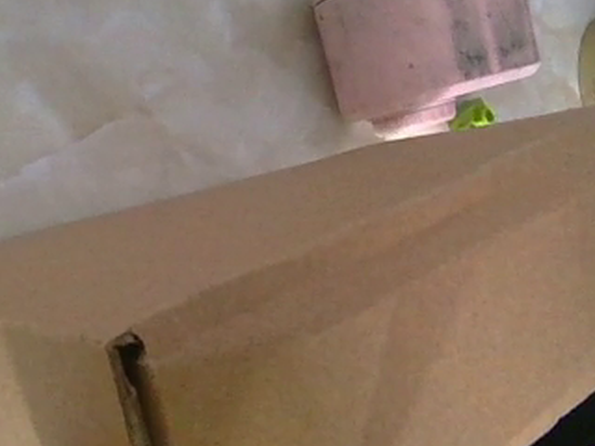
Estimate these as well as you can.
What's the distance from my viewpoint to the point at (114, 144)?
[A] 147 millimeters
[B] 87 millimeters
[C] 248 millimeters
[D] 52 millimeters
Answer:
[C]
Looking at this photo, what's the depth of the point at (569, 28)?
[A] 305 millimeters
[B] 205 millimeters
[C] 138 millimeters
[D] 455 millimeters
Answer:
[D]
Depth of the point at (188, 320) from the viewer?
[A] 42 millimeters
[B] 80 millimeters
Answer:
[B]
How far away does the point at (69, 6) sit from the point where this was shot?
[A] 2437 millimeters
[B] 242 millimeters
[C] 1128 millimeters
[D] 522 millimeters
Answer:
[B]
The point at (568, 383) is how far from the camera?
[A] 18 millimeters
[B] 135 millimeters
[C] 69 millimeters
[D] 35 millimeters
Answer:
[B]
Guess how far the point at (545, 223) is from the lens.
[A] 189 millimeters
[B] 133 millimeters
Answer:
[B]
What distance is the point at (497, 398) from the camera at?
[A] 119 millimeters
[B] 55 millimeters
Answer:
[A]
